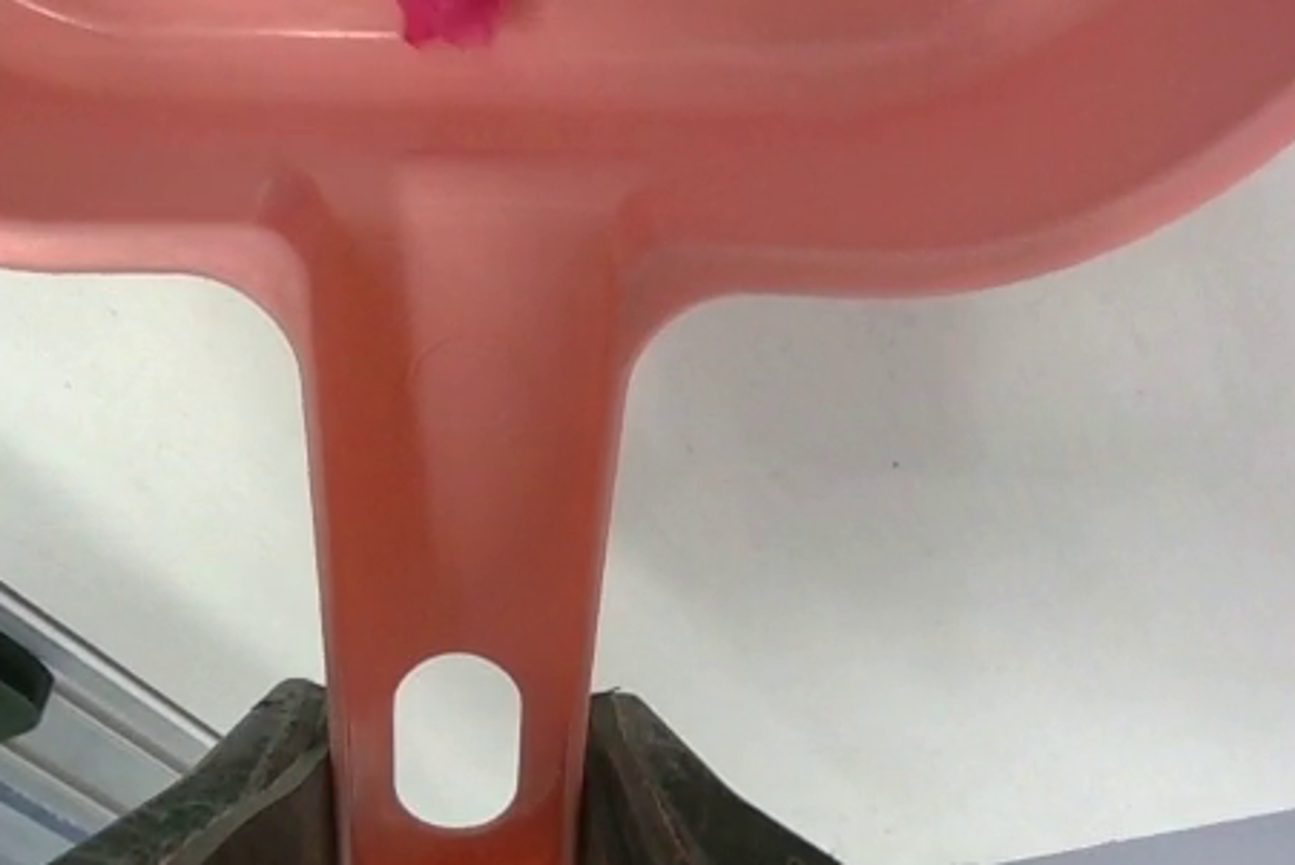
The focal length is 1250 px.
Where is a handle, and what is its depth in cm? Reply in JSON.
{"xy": [466, 360], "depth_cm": 10.2}
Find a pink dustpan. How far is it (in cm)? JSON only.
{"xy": [839, 81], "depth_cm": 10.9}
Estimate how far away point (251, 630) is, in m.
0.227
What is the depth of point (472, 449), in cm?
10.5
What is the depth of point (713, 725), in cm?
23.3
